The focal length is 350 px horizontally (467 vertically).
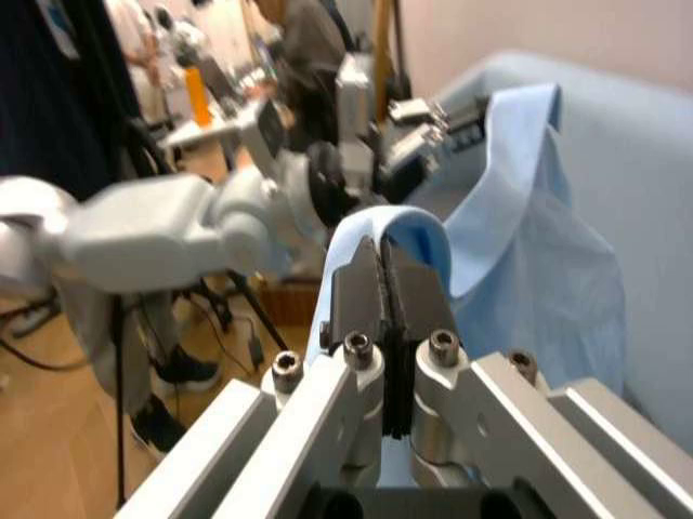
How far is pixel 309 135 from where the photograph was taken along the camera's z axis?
191.8cm
